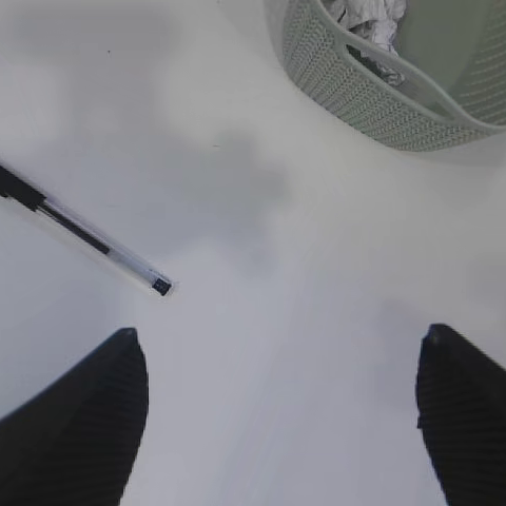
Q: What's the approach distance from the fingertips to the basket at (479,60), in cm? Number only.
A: 29.4
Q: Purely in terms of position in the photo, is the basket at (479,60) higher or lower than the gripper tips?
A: higher
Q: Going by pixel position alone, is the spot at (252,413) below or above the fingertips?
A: below
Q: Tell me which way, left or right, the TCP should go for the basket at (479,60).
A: right
